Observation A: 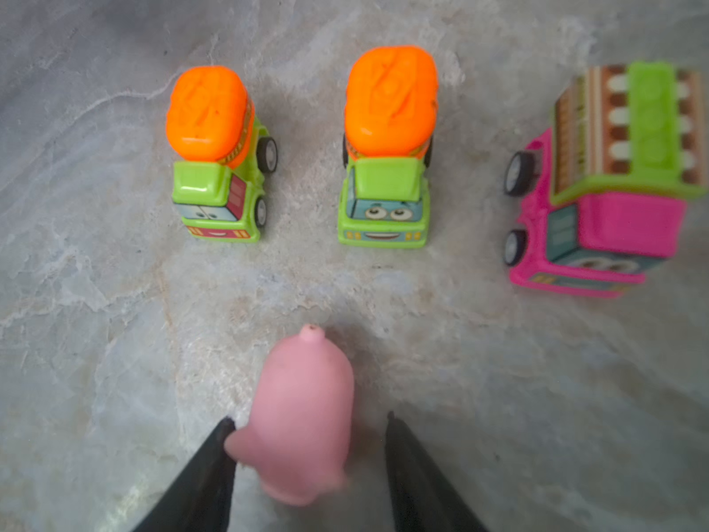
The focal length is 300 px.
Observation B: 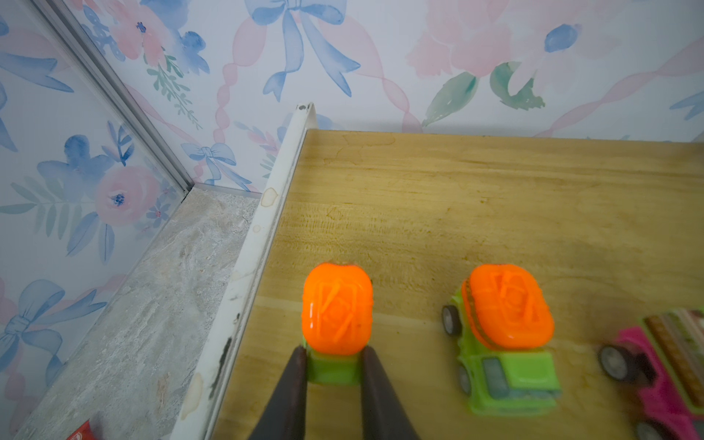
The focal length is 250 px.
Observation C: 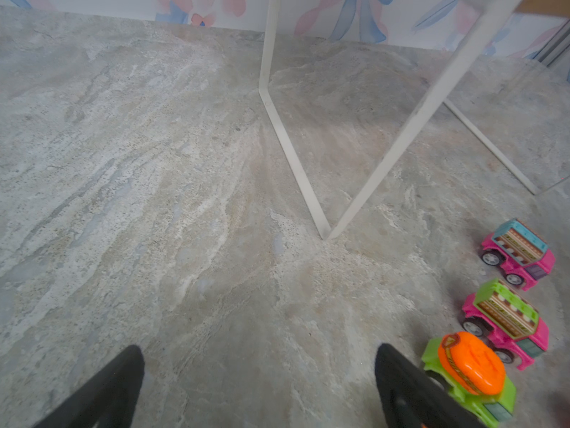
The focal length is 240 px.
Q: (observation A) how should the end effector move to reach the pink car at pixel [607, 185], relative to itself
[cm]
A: Right: 6.8 centimetres; up: 7.2 centimetres; forward: 0.6 centimetres
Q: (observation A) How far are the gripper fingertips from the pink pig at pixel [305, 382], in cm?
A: About 2.3 centimetres
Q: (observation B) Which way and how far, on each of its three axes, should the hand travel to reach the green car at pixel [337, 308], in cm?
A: Right: 0.2 centimetres; up: 2.6 centimetres; back: 0.1 centimetres
